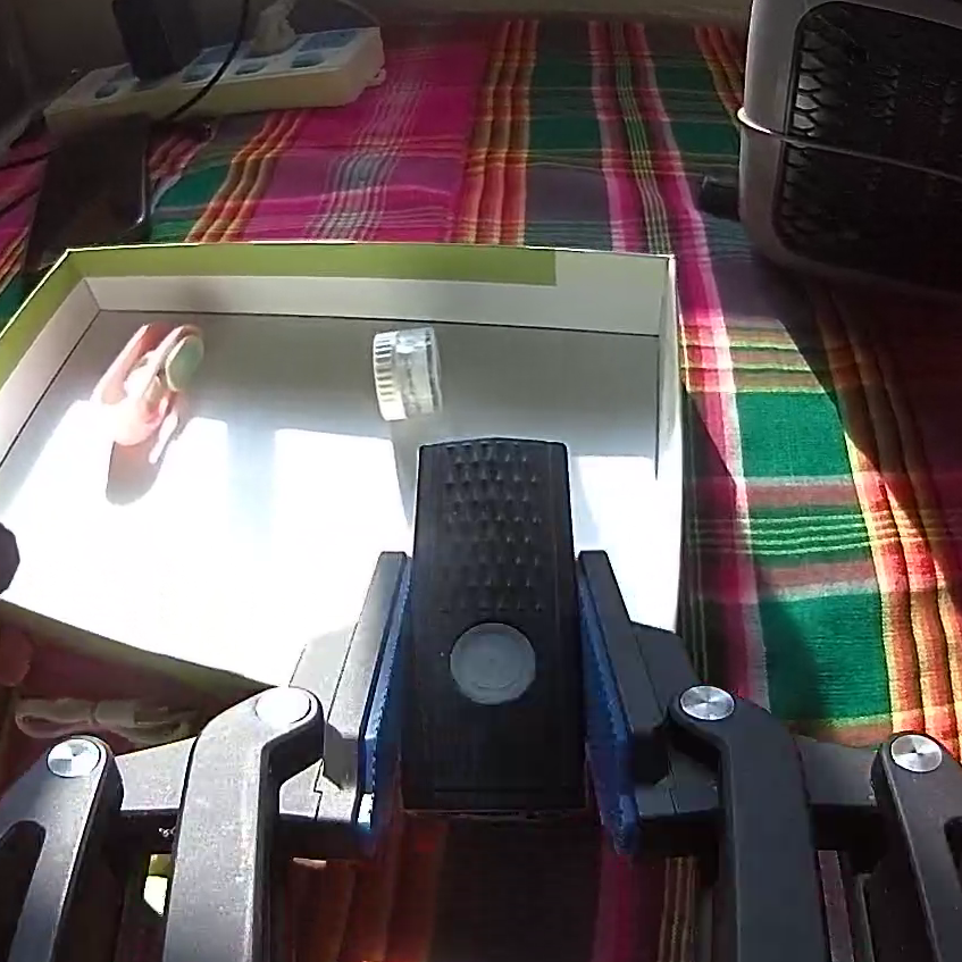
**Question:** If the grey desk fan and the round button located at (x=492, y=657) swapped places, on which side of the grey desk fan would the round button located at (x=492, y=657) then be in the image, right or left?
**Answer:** right

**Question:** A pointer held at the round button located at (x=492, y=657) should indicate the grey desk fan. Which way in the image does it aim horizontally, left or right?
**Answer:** right

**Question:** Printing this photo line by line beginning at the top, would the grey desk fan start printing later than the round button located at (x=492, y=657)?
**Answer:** no

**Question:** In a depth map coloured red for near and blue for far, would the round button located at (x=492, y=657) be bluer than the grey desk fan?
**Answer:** no

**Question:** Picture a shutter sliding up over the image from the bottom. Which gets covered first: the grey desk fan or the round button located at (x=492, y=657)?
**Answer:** the round button

